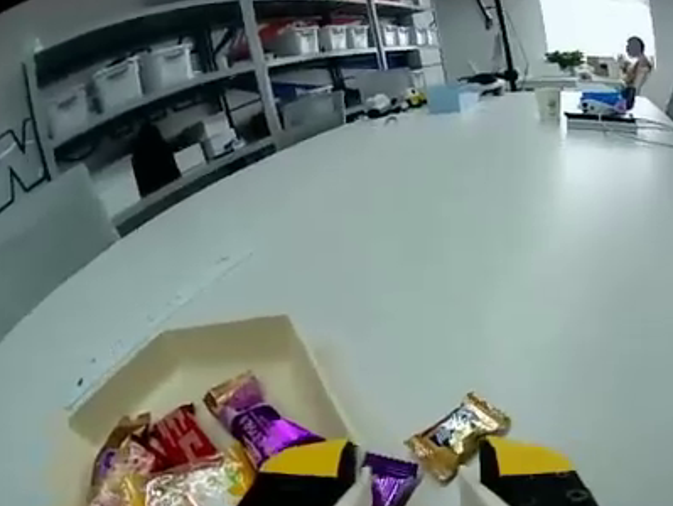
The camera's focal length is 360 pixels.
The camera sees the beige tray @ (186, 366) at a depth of 237 mm.
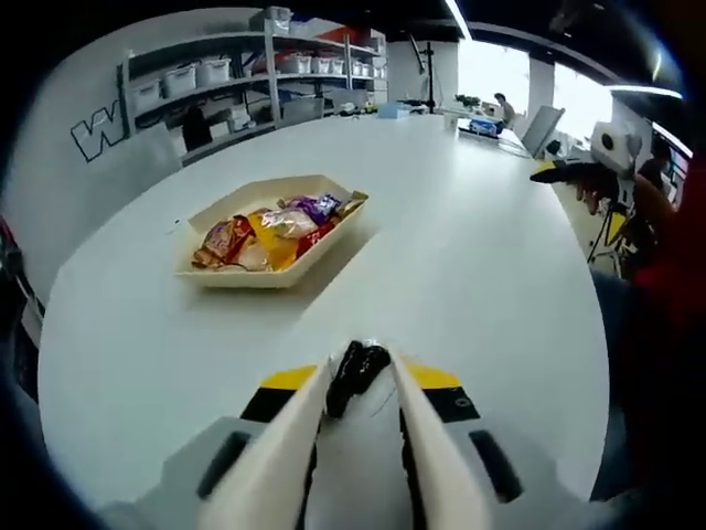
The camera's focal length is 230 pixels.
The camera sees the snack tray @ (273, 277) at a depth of 157 mm.
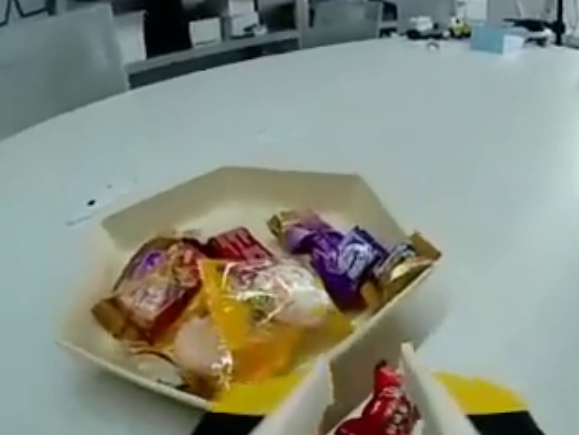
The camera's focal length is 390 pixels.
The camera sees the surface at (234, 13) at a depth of 2310 mm.
